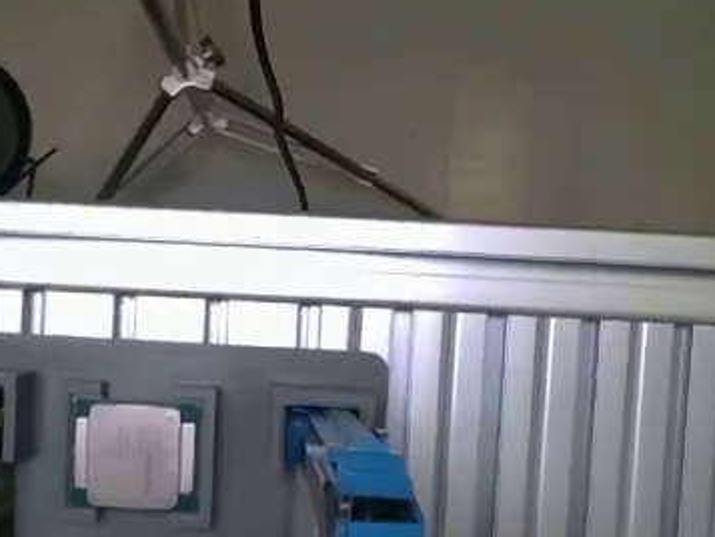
### Identify the one closer to the camera: point (629, 411) or point (221, 113).
[a] point (629, 411)
[b] point (221, 113)
a

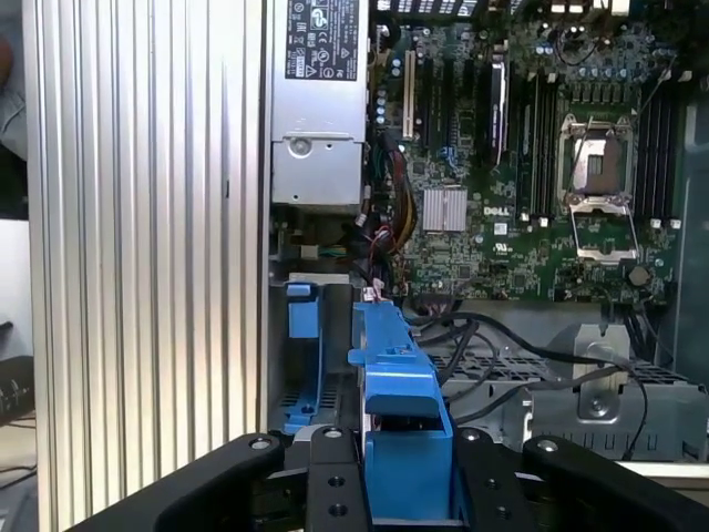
### Identify the one closer to the camera: point (223, 451) or the motherboard seen at (522, 166).
[a] point (223, 451)
[b] the motherboard seen at (522, 166)
a

